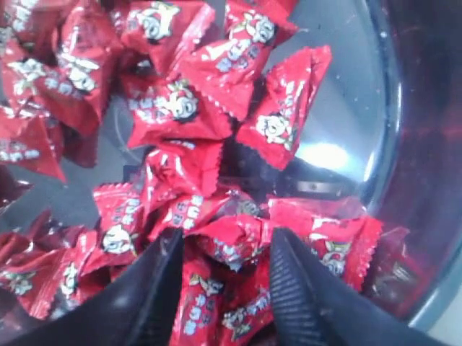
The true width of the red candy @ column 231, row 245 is 2.4 cm.
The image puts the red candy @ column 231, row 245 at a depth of 12.9 cm.
